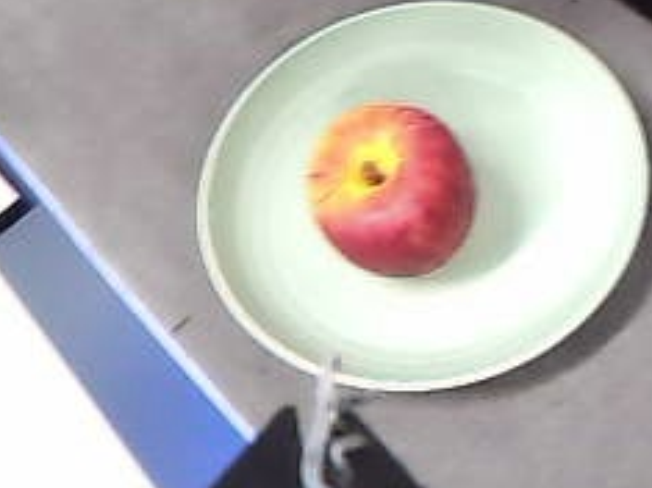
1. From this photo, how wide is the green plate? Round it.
I'd estimate 8in.
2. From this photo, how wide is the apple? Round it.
I'd estimate 3in.
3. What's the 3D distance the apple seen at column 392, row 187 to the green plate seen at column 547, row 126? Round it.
They're about 4in apart.
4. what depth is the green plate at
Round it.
23in.
